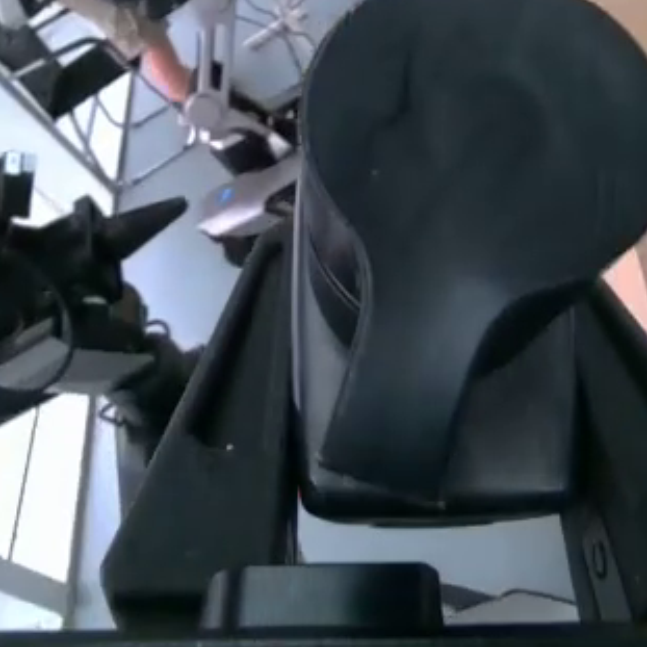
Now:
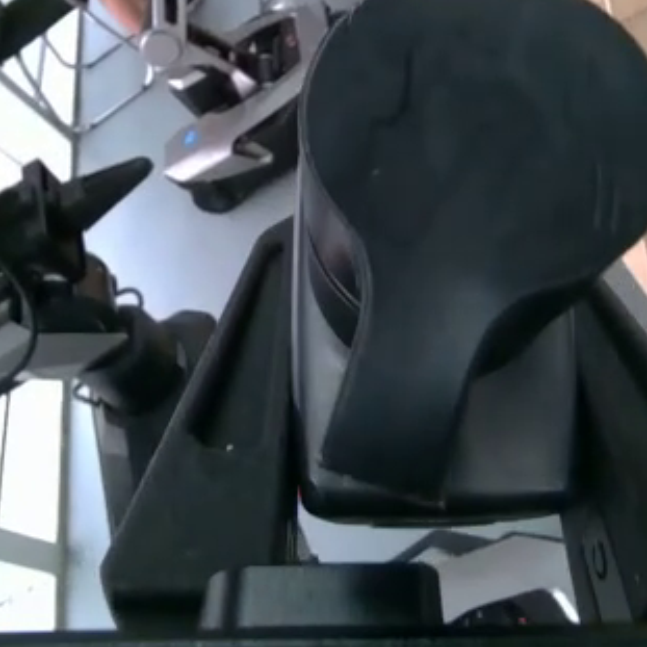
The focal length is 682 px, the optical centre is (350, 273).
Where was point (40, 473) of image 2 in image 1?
[57, 512]
